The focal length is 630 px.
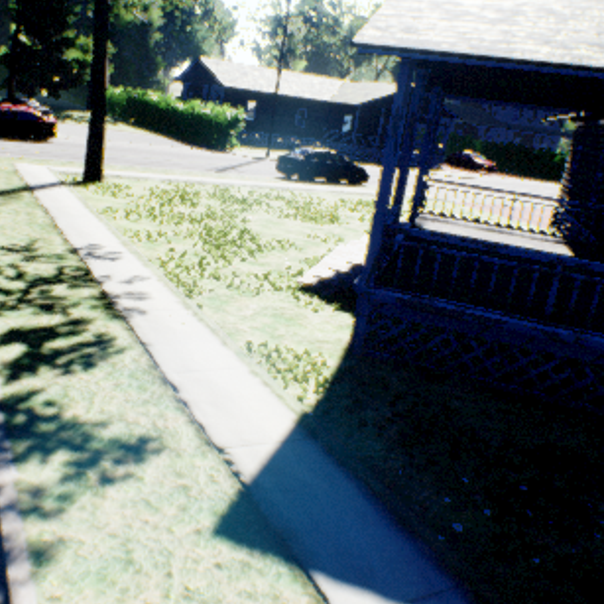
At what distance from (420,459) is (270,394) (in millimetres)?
1881

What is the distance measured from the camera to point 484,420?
27.9 feet

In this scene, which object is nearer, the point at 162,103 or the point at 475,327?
the point at 475,327

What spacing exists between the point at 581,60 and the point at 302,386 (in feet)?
17.4

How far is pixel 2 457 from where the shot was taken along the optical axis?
5.64 meters

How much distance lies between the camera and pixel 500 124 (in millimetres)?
78618

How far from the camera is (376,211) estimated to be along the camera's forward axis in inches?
365

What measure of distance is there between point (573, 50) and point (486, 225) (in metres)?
10.7

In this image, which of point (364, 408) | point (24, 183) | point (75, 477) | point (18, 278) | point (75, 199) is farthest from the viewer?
point (24, 183)

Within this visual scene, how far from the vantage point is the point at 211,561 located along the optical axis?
495 cm

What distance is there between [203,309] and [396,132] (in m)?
4.32

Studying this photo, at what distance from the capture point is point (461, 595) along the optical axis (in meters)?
5.18

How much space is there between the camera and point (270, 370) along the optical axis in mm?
8633

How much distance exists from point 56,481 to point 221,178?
23.0 m

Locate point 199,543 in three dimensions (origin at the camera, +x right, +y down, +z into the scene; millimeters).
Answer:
(-834, 1900, 5107)

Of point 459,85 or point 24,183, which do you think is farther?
point 24,183

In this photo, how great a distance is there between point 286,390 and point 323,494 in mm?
2325

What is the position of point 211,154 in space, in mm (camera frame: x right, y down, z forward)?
(-5721, -9262, 38204)

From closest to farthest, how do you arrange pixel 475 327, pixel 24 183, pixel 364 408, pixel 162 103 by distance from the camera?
pixel 364 408 → pixel 475 327 → pixel 24 183 → pixel 162 103

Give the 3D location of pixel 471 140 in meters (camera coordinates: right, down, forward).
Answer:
(17.83, -17.50, 68.33)

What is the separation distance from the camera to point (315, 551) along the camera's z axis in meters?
5.31

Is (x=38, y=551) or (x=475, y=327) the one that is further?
(x=475, y=327)

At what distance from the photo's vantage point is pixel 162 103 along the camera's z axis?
51.4m
